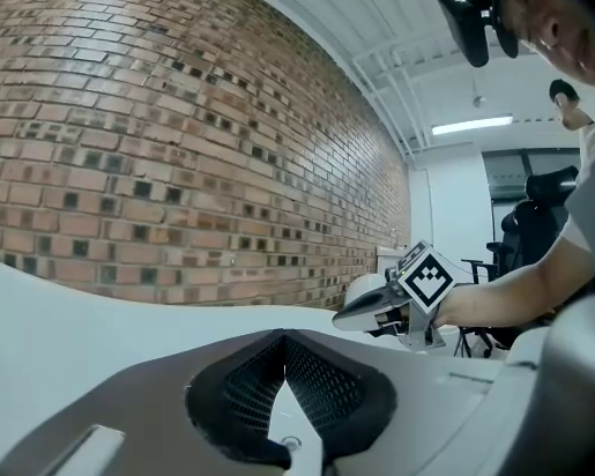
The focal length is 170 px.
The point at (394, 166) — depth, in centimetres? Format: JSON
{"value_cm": 218.8}
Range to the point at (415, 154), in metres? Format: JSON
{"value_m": 2.972}
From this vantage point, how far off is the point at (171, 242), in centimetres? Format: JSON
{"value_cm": 41.8}
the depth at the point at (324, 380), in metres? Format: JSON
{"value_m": 0.067}
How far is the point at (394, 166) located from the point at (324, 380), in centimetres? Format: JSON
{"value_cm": 270.6}
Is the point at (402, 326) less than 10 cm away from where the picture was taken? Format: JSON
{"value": false}
